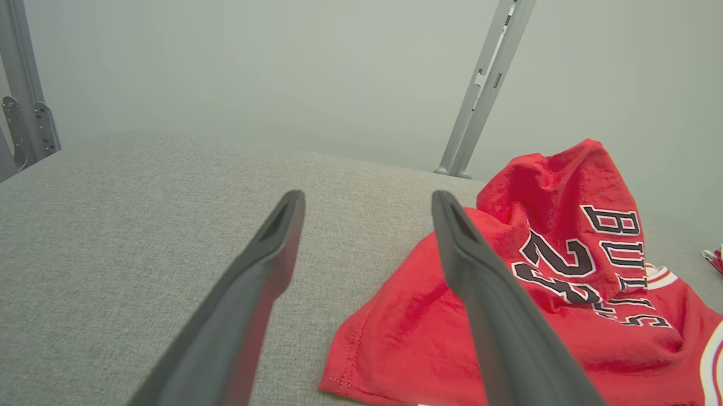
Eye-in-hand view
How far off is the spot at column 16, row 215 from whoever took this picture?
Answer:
0.258 m.
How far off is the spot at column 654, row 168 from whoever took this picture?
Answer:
0.813 m.
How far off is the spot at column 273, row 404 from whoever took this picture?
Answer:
0.188 m.
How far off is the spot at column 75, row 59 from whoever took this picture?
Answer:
0.638 m.
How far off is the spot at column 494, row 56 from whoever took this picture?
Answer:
0.693 m.
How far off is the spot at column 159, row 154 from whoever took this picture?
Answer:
0.380 m.
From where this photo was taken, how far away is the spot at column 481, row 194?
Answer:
0.349 m.
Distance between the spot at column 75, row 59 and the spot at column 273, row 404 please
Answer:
0.845 m.
